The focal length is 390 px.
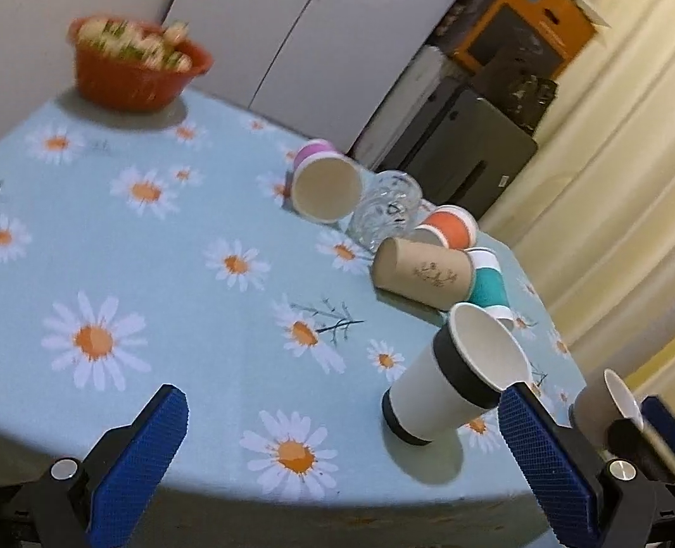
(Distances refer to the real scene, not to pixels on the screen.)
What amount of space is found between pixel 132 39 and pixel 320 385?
37.4 centimetres

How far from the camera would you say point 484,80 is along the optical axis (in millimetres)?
1223

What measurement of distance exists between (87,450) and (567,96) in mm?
1676

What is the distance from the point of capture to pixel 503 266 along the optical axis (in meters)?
0.662

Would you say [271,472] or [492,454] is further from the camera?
[492,454]

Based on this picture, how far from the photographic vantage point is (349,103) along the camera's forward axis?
1616 millimetres

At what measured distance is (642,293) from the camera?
81.1 cm

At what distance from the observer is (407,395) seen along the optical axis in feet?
0.821

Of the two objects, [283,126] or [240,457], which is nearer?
[240,457]

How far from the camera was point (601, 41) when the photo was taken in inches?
43.39

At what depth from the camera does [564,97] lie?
4.043 feet

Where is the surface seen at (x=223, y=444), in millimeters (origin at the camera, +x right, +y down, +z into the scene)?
(-62, 92, 192)

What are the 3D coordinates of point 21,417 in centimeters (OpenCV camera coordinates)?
(-15.4, 6.9, 13.4)

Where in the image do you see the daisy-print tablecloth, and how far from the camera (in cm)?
[103,249], 23.5 cm

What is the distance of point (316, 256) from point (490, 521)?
1.160ft

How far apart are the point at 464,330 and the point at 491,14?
1.414m

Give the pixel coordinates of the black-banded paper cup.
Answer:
[454,376]

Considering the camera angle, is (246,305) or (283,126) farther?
(283,126)

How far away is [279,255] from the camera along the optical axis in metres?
0.339
